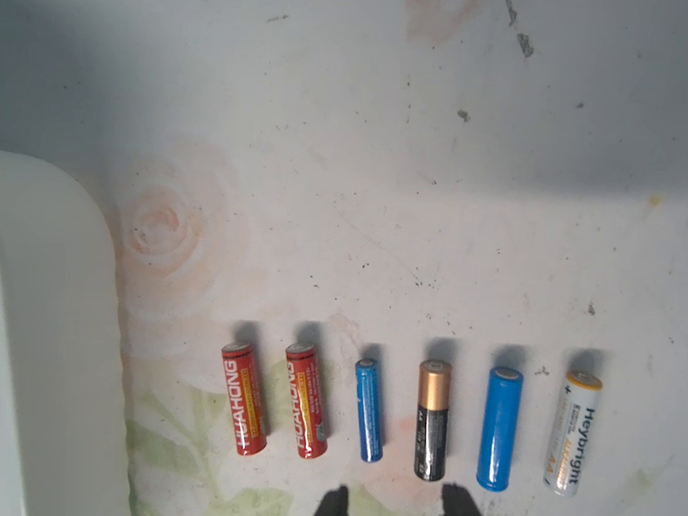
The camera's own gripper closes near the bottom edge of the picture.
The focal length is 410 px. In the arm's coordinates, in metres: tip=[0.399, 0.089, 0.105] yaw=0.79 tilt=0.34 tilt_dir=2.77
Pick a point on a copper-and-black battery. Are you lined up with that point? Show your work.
Copper-and-black battery: pixel (435, 370)
Where the gripper would land: (411, 352)
Offset right in the image ≈ 0.011 m
Offset up in the image ≈ -0.002 m
Image right, in the arm's axes = (cos(yaw), sin(yaw)) = (cos(0.79), sin(0.79)) = (0.704, 0.710)
Image up, in the arm's axes = (-sin(yaw), cos(yaw)) = (-0.710, 0.704)
Move = offset right × image right + offset up × image up = 0.011 × (0.704, 0.710) + (-0.002) × (-0.710, 0.704) = (0.009, 0.006) m
Target = tip + move = (0.399, 0.089) + (0.009, 0.006) = (0.408, 0.095) m
Length of the move = √(0.009² + 0.006²) = 0.011 m
Lined up (within 0.02 m)? 0.011 < 0.02, so yes
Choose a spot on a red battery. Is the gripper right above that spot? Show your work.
Red battery: pixel (300, 354)
Where the gripper would land: (411, 352)
Offset right in the image ≈ -0.047 m
Offset up in the image ≈ 0.001 m
Image right, in the arm's axes = (cos(yaw), sin(yaw)) = (cos(0.79), sin(0.79)) = (0.704, 0.710)
Image up, in the arm's axes = (-sin(yaw), cos(yaw)) = (-0.710, 0.704)
Move = offset right × image right + offset up × image up = -0.047 × (0.704, 0.710) + 0.001 × (-0.710, 0.704) = (-0.034, -0.033) m
Target = tip + move = (0.399, 0.089) + (-0.034, -0.033) = (0.365, 0.056) m
Length of the move = √((-0.034)² + (-0.033)²) = 0.047 m
Lined up (within 0.02 m)? 0.047 ≥ 0.02, so no
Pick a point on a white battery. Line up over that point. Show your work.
White battery: pixel (582, 387)
Where the gripper would land: (411, 352)
Offset right in the image ≈ 0.070 m
Offset up in the image ≈ -0.005 m
Image right, in the arm's axes = (cos(yaw), sin(yaw)) = (cos(0.79), sin(0.79)) = (0.704, 0.710)
Image up, in the arm's axes = (-sin(yaw), cos(yaw)) = (-0.710, 0.704)
Move = offset right × image right + offset up × image up = 0.070 × (0.704, 0.710) + (-0.005) × (-0.710, 0.704) = (0.053, 0.046) m
Target = tip + move = (0.399, 0.089) + (0.053, 0.046) = (0.452, 0.135) m
Length of the move = √(0.053² + 0.046²) = 0.070 m
Lined up before the move (within 0.02 m)? 0.070 ≥ 0.02, so no
